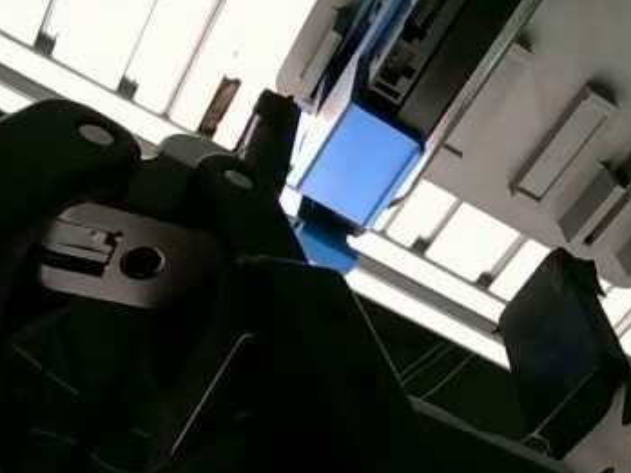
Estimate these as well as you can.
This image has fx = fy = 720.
Q: Which is closest to the camera between pixel [530, 254] and pixel [209, 350]?
A: Pixel [209, 350]
Q: Distance, pixel [347, 154] to pixel [31, 60]? [inches] Roughly is fine. Write numbers in words.
A: Nine inches
Q: From the camera, how far is pixel [445, 365]? [inches] Roughly is fine. Write numbers in words.
A: Fifty-seven inches
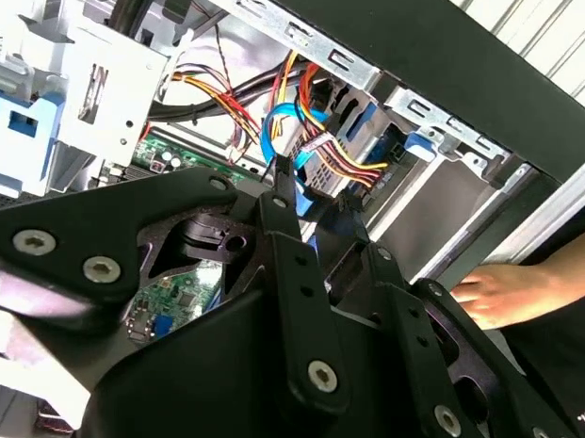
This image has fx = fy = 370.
Q: Which is closest to the camera between pixel [513, 399] and pixel [391, 225]?
A: Pixel [513, 399]
Q: Distance, pixel [540, 365] to pixel [381, 18]? [inches] Roughly is fine. Write numbers in words.
A: Twenty-eight inches
Q: From the camera, how far is pixel [347, 238]? [inches] Roughly is fine. Write numbers in words.
A: Five inches
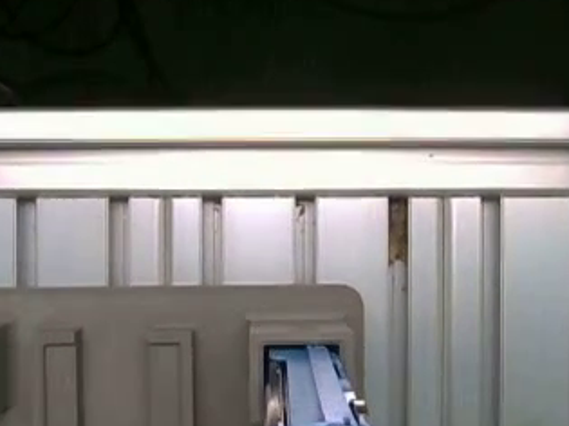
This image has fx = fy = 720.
Q: Which is closest to the camera between pixel [127, 60] and pixel [248, 425]?
A: Pixel [248, 425]
Q: Distance, pixel [382, 401] to pixel [492, 222]? [inches] Roughly is fine. Write numbers in words.
A: Four inches
Q: From the camera, how far is pixel [58, 6]? [inches] Roughly is fine. Write numbers in words.
A: Forty-five inches
